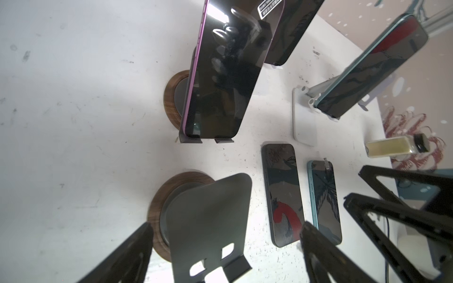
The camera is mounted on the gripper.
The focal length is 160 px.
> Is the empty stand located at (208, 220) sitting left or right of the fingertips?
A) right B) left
B
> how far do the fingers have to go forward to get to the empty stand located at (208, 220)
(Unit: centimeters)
1.6 cm
